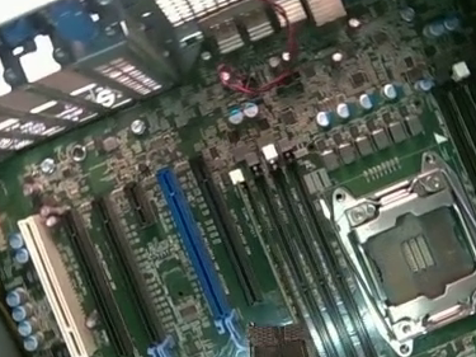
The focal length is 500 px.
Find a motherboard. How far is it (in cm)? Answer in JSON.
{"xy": [375, 203], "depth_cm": 28.4}
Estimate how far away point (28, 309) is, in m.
0.290
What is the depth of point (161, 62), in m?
0.250
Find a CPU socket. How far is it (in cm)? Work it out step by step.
Location: (423, 258)
Opposite edges: (393, 186), (451, 322)
Span in pixels = sqrt((451 - 393)^2 + (322 - 186)^2) = 148 px
Physical span: about 8.3 cm
Distance from the camera = focal length * physical span / span in pixels = 500 * 8.3 / 148 = 28.0 cm
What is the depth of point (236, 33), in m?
0.278
